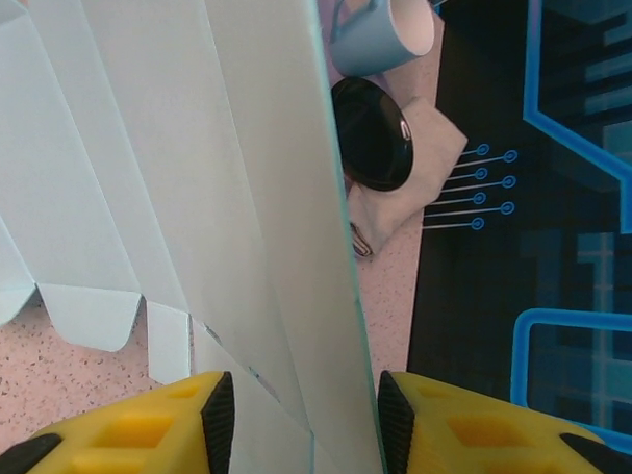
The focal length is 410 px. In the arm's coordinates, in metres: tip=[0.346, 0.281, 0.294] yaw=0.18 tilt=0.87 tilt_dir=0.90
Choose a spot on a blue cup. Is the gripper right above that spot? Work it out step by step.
Blue cup: pixel (385, 34)
Spot straight below the gripper: (84, 315)
Gap right in the image ≈ 0.279 m
Gap up in the image ≈ 0.273 m
Image right, in the arm's axes = (cos(yaw), sin(yaw)) = (cos(0.18), sin(0.18)) = (0.984, 0.179)
Image up, in the arm's axes = (-sin(yaw), cos(yaw)) = (-0.179, 0.984)
Move = gap right × image right + gap up × image up = 0.279 × (0.984, 0.179) + 0.273 × (-0.179, 0.984) = (0.226, 0.319) m
Goal = tip + move = (0.346, 0.281) + (0.226, 0.319) = (0.572, 0.600) m
Length of the move = √(0.226² + 0.319²) = 0.391 m
Lined up (within 0.02 m)? 0.391 ≥ 0.02, so no
